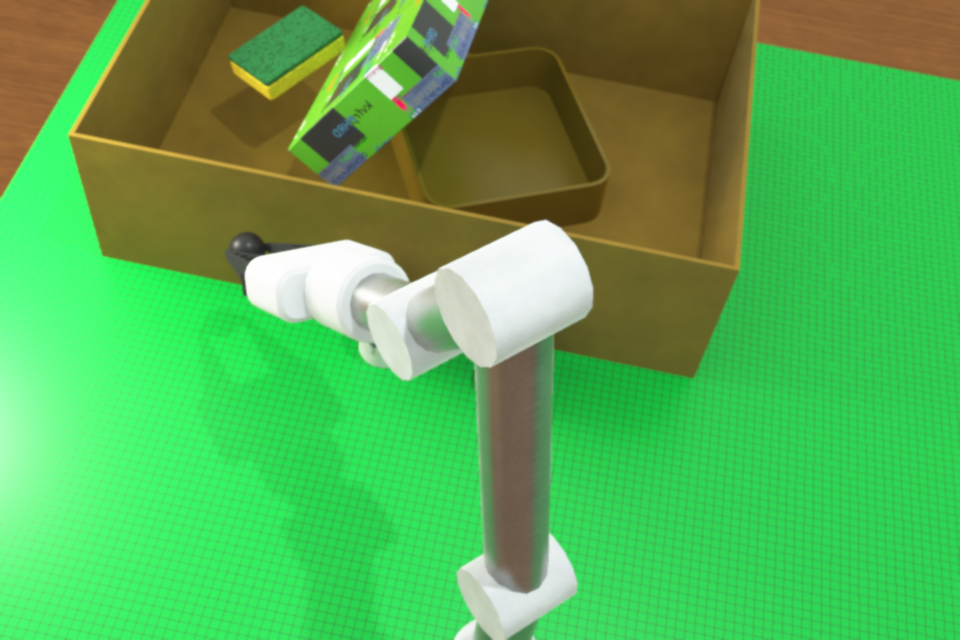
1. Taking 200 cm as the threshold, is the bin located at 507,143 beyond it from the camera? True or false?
false
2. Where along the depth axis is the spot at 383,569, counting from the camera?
99.4 cm
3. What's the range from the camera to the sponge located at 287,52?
118.5 cm
